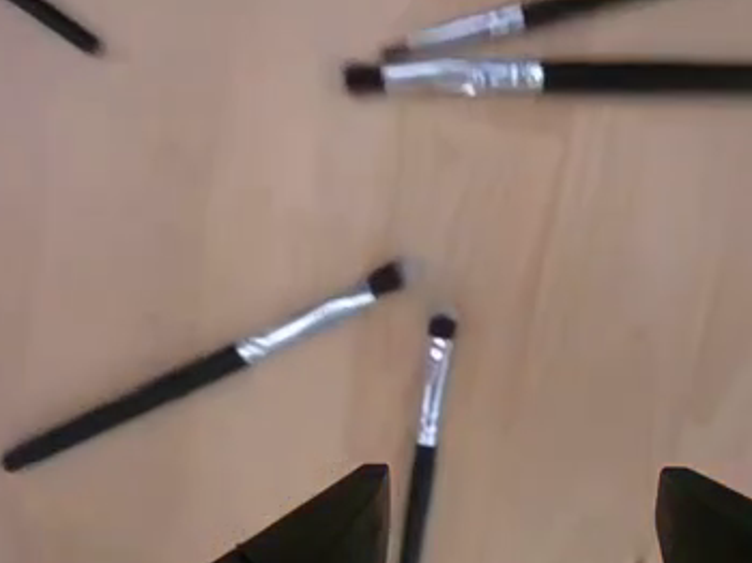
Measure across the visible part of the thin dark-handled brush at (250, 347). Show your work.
Real size ≈ 13.0 cm
Edges: (6, 467), (402, 274)
Size in pixels = sqrt((402 - 6)^2 + (467 - 274)^2) = 441 px
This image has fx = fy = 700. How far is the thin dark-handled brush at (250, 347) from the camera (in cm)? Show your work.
Depth = focal length * real size / size in pixels = 700 * 13.0 / 441 = 20.6 cm
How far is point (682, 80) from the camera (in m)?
0.18
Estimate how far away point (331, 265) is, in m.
0.19
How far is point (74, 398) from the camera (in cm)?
20.2
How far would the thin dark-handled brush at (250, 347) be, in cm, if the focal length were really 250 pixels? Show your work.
Depth = focal length * real size / size in pixels = 250 * 13.0 / 441 = 7.4 cm
